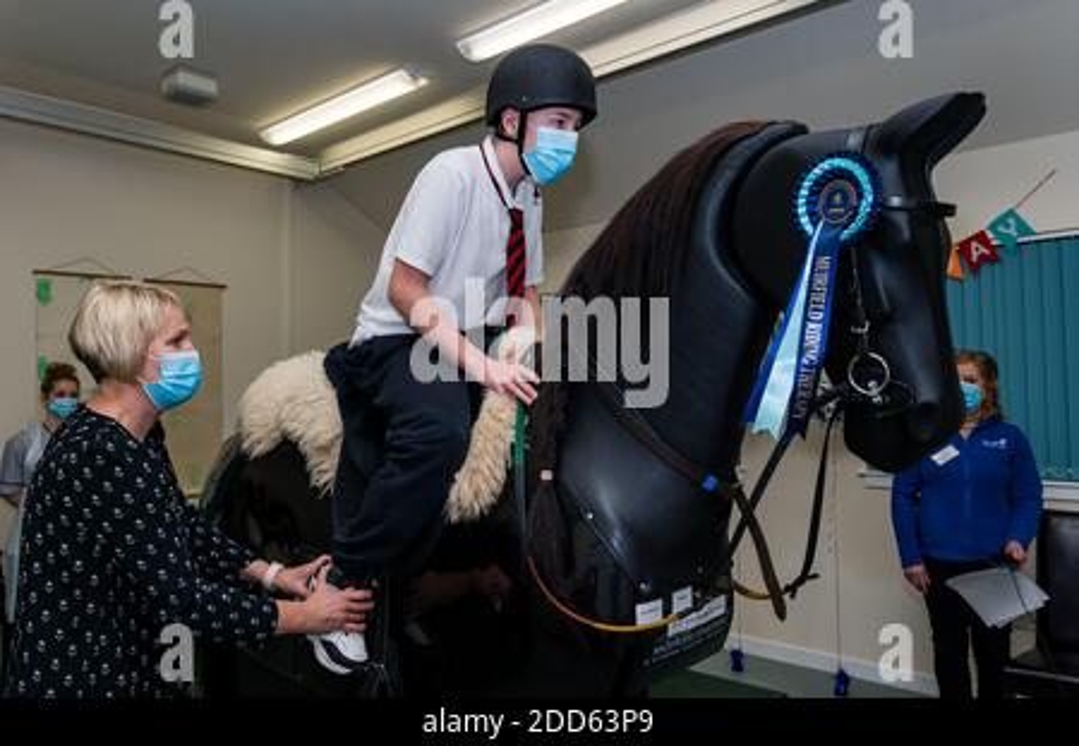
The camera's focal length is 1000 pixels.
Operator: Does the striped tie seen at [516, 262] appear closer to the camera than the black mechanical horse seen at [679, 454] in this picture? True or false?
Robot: False
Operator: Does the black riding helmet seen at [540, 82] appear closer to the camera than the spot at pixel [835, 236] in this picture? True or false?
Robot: False
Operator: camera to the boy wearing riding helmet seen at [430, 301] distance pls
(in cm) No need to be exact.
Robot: Roughly 216cm
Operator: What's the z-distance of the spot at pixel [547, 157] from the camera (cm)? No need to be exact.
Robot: Roughly 219cm
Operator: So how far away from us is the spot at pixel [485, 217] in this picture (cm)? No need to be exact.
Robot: Roughly 227cm
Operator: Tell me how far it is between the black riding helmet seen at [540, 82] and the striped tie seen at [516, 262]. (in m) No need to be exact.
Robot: Roughly 0.41m
